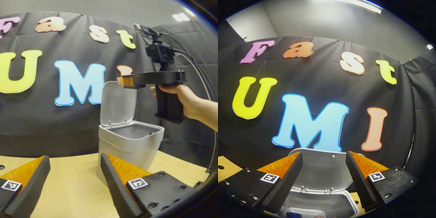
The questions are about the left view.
Point [92, 32] sits deeper in the scene than point [130, 140], by 20.3 inches.
The estimated depth of the tabletop at [71, 188] from the camera is 14.1 inches.
Along the camera's viewing axis, point [95, 128] is 30.4 inches out.
